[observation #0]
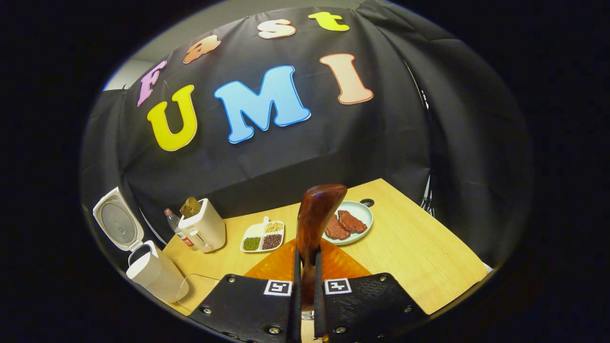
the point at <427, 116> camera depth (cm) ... 47.5
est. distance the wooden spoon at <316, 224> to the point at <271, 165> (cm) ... 52.8
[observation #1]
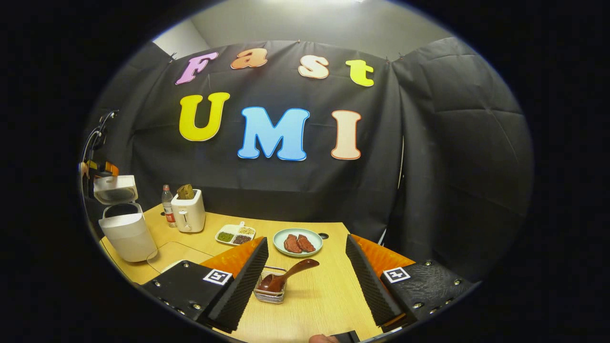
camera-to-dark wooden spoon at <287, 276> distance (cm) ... 26.0
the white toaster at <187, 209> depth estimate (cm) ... 46.2
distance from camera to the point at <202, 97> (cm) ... 60.9
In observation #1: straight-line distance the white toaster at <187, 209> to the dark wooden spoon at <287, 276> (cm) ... 48.5
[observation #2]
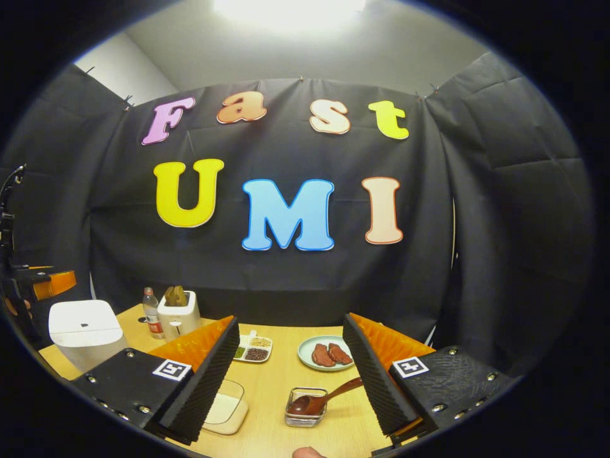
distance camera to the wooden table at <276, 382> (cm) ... 39.3
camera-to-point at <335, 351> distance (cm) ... 52.0
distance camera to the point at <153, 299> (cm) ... 48.9
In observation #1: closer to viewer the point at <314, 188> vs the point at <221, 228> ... point at <221, 228>
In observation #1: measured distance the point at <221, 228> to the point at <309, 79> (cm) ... 98.0
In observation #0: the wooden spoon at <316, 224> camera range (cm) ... 9.2
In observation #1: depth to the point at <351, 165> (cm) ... 77.0
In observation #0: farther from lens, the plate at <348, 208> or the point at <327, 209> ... plate at <348, 208>
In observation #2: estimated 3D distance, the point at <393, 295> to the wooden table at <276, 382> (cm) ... 59.3
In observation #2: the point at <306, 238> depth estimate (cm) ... 76.3
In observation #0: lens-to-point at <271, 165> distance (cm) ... 59.5
